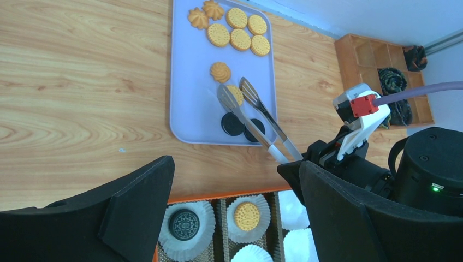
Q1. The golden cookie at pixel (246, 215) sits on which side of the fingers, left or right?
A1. right

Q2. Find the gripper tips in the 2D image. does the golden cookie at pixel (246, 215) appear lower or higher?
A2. lower

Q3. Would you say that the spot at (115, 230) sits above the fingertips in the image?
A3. no

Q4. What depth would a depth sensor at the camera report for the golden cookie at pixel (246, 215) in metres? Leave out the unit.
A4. 0.41

